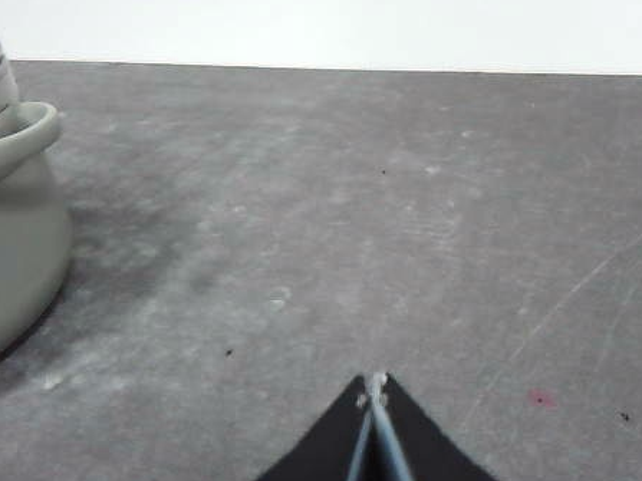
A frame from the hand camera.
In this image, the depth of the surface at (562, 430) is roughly 27 centimeters.
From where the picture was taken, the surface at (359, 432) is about 10 centimeters away.
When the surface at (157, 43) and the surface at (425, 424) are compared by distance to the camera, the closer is the surface at (425, 424).
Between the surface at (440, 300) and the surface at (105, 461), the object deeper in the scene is the surface at (440, 300).
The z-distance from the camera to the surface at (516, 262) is 39 centimeters.
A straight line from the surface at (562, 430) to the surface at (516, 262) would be 14 centimeters long.
